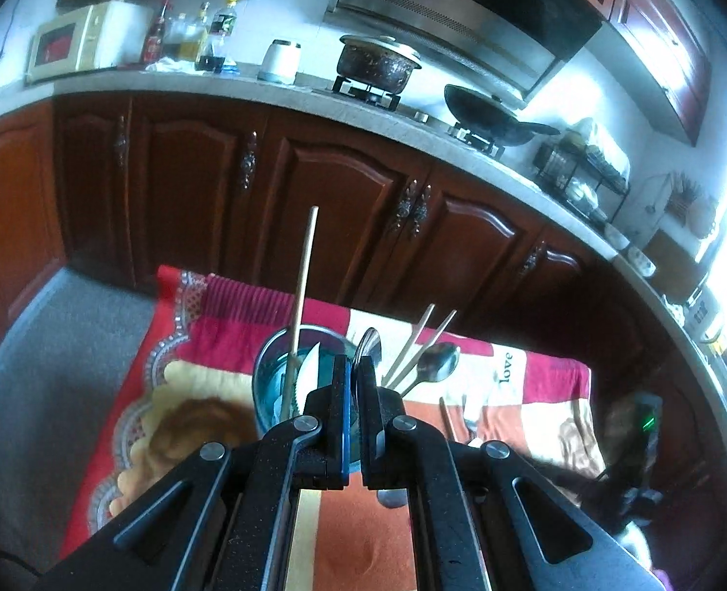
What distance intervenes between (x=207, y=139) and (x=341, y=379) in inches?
28.49

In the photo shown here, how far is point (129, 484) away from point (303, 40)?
1332mm

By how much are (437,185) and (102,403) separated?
3.644 feet

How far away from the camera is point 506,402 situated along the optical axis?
0.450 metres

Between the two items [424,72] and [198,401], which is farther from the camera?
[424,72]

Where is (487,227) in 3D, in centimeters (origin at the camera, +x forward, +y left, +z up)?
(76.2, -34.2, 18.7)

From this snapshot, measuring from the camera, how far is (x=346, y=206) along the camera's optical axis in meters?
0.721

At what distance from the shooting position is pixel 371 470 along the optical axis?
0.222ft

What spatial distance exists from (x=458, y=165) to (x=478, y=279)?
1.212 ft

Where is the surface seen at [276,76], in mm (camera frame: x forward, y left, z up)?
(618, 224, 586)

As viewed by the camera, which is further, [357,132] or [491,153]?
[491,153]

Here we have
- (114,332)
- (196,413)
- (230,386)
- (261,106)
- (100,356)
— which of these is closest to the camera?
(196,413)

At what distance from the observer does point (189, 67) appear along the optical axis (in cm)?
54.0

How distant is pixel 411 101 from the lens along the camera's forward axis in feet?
3.284

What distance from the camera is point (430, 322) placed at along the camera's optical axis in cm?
98.0

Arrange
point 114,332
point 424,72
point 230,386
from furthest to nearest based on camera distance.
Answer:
point 424,72
point 114,332
point 230,386

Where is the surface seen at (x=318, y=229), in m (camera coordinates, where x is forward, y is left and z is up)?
(0.758, 0.116, 0.171)

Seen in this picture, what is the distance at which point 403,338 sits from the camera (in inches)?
16.71

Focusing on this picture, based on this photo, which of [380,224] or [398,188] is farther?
[380,224]

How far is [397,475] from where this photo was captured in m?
0.068

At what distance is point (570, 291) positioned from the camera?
0.918m

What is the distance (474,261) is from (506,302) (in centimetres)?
22.3

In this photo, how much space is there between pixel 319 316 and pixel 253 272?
1.720 feet
